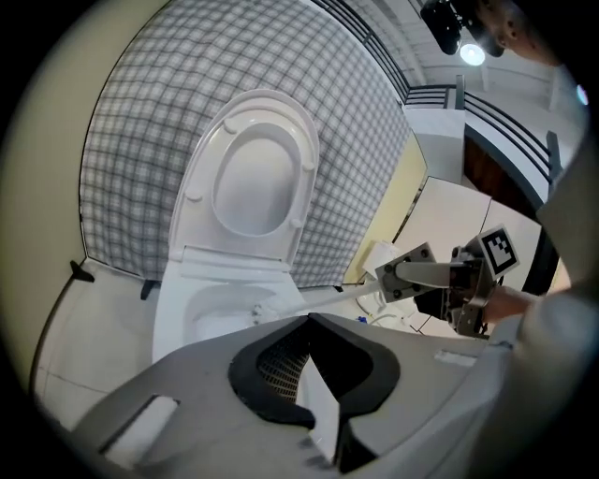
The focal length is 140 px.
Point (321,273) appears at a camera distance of 115.2 cm.
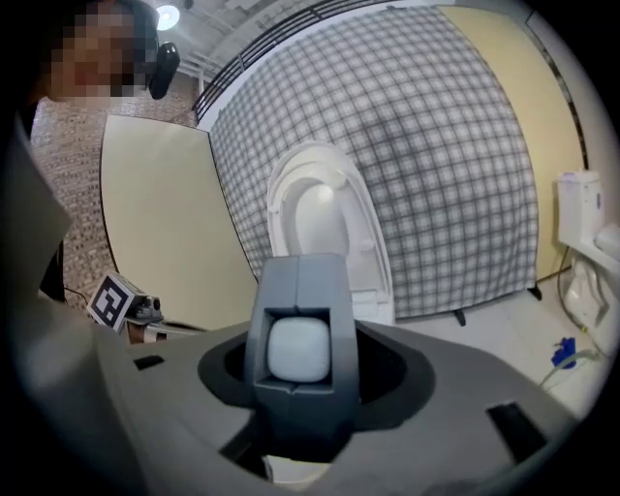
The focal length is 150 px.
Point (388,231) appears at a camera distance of 60.3 cm.
